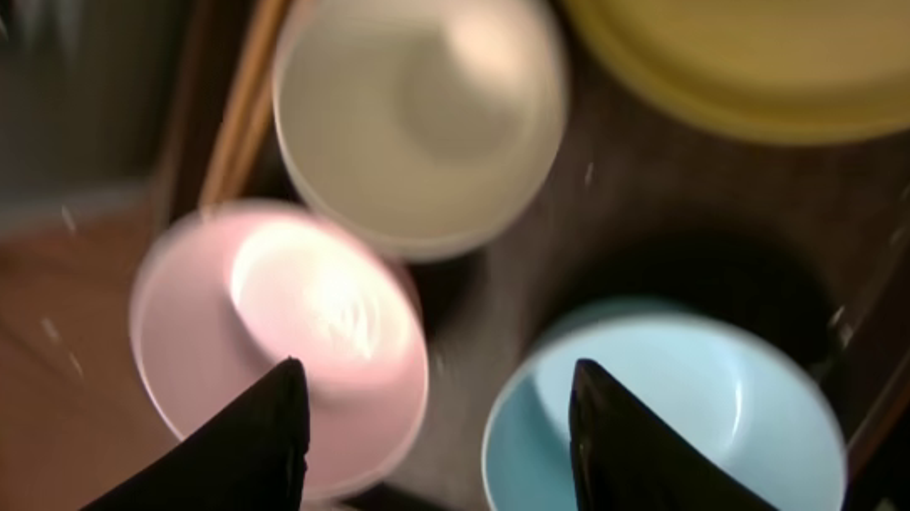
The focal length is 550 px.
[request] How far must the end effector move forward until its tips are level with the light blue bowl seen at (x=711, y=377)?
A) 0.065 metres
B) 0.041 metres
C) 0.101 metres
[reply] C) 0.101 metres
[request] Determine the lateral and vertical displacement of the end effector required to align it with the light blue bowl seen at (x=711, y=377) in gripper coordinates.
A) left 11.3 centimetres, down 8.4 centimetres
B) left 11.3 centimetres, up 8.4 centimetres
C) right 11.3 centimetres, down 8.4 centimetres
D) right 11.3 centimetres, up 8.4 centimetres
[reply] C) right 11.3 centimetres, down 8.4 centimetres
